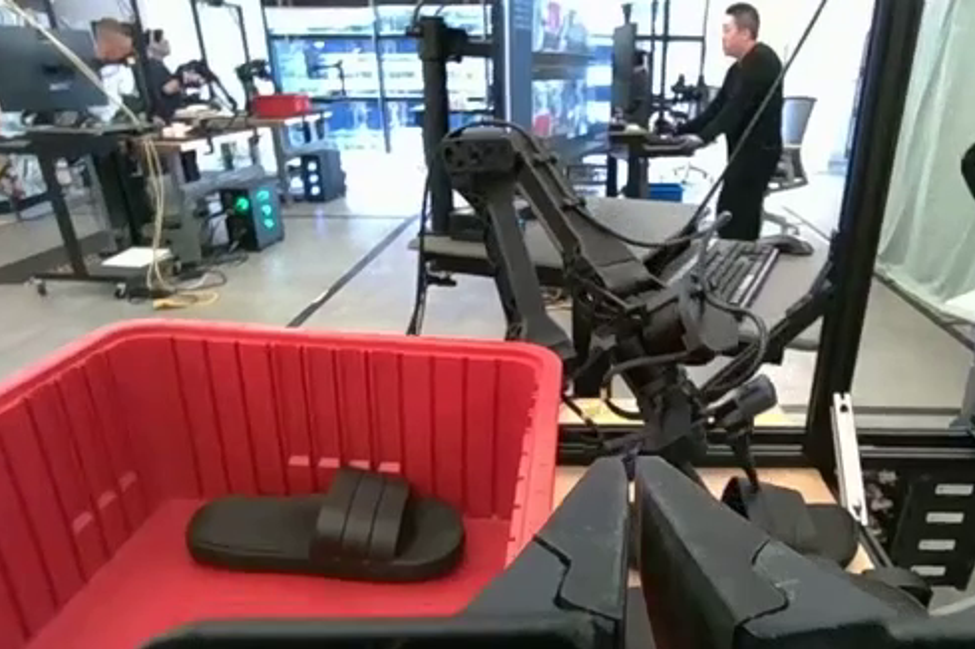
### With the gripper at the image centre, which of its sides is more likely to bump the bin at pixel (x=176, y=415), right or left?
Left

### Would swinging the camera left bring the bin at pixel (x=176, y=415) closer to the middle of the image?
Yes

